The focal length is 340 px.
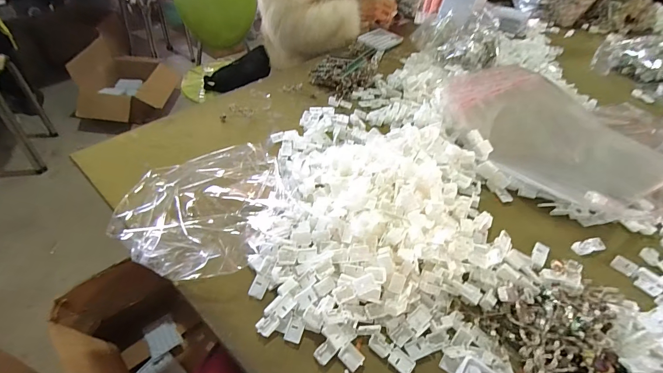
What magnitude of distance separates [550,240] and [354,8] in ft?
2.70

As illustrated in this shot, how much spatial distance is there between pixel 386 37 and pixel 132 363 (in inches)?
50.11

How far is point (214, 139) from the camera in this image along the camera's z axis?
0.67m

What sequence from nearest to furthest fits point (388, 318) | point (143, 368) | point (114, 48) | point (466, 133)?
point (388, 318) < point (466, 133) < point (143, 368) < point (114, 48)

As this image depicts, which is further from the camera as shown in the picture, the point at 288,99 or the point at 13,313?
the point at 13,313

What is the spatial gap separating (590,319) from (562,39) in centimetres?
123.2

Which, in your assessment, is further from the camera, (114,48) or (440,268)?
(114,48)

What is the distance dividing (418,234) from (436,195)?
7.5 cm

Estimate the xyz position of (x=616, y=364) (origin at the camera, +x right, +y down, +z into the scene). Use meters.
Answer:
(0.325, 0.204, 0.413)

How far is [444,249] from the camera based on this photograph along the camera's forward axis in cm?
48.6

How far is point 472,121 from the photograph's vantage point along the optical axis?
2.424ft

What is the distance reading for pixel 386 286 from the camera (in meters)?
0.45

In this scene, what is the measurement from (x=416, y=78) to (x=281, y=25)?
461 mm

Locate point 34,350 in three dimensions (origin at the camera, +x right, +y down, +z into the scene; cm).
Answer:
(-96.3, 53.0, 104.0)

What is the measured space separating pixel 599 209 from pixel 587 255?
0.11 metres

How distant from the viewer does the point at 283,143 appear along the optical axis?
26.00 inches

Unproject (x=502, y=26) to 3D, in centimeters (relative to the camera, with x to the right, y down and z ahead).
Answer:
(61.2, -57.8, 125.3)

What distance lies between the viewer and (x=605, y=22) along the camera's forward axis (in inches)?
54.71

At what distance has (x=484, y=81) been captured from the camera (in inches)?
30.57

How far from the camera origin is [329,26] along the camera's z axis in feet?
3.38

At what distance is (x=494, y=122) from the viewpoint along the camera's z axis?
0.75m

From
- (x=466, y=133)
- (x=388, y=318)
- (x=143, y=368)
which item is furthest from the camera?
(x=143, y=368)
